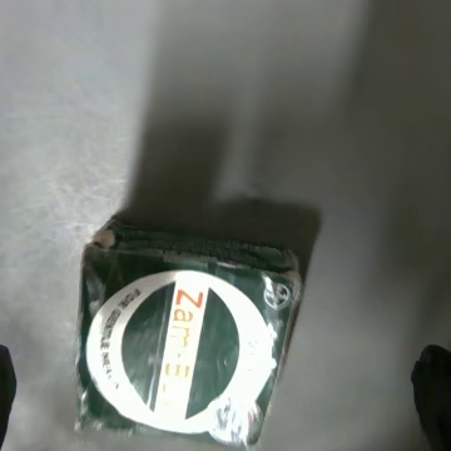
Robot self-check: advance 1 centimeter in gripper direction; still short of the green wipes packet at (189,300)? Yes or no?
Yes.
